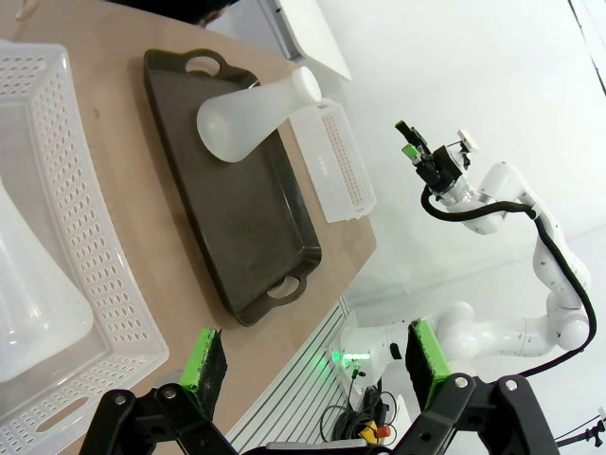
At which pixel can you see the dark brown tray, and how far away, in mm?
(237,199), 510 mm

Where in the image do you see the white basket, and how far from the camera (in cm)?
(89, 238), 24.9 cm

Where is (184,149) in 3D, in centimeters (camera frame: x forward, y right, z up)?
(43.3, -15.9, 11.1)

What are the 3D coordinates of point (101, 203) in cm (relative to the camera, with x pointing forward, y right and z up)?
(23.5, -15.6, 2.2)

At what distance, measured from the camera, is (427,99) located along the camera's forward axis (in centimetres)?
140.3

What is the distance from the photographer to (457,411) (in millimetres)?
83

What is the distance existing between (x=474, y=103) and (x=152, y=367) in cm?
155.9

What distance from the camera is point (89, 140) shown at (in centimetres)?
30.8

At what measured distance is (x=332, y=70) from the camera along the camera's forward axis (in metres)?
1.226

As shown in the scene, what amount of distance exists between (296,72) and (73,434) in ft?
1.440

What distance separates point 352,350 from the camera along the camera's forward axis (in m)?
0.994

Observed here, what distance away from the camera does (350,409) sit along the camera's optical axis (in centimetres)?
98.0

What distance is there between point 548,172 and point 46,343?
68.68 inches

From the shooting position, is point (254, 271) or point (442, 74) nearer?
point (254, 271)

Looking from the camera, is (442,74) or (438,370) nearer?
(438,370)

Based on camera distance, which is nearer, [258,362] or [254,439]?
[258,362]

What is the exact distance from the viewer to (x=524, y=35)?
1.116 metres

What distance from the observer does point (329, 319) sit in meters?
1.014

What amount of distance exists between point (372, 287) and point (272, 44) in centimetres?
143.6
